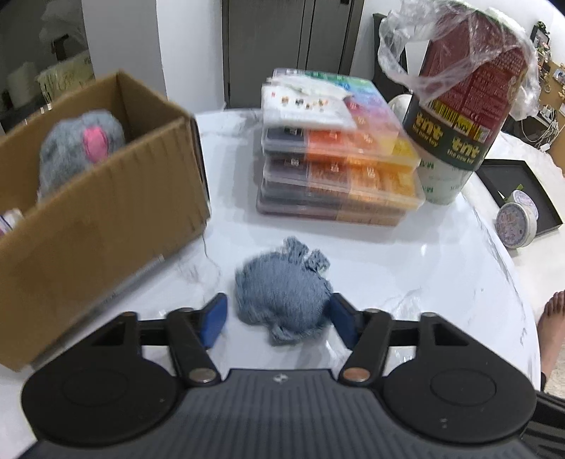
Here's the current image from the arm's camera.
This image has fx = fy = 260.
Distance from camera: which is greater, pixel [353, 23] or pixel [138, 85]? pixel [353, 23]
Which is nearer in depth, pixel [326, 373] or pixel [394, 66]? pixel [326, 373]
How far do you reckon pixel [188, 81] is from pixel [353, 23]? 104.4 cm
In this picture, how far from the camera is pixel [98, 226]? 11.0 cm
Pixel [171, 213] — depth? 14.4 cm
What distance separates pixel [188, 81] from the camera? 84.0 cm
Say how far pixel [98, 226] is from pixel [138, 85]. 11.9 cm
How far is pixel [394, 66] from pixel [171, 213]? 21.7 cm
